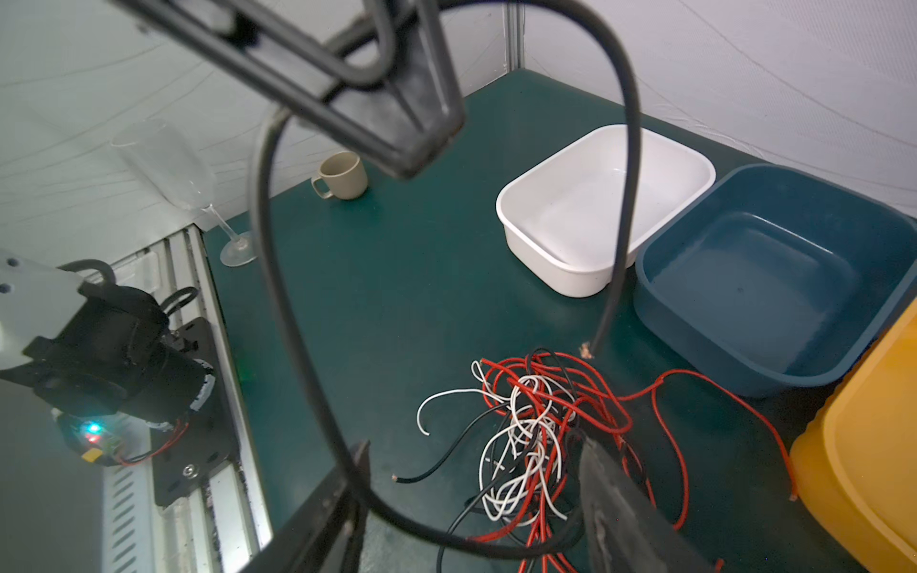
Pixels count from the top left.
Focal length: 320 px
Horizontal move in the image needed to bring the white tray @ x=559, y=206 to the yellow tub @ x=855, y=452: right.
To reach the horizontal middle of the picture, the blue tray @ x=775, y=275 must slide left.
Pushing the white tray @ x=559, y=206 to the yellow tub @ x=855, y=452 moves it, in depth from the camera, closer
Toward the white tray @ x=559, y=206, the yellow tub @ x=855, y=452 must move in the image in this vertical direction: up.
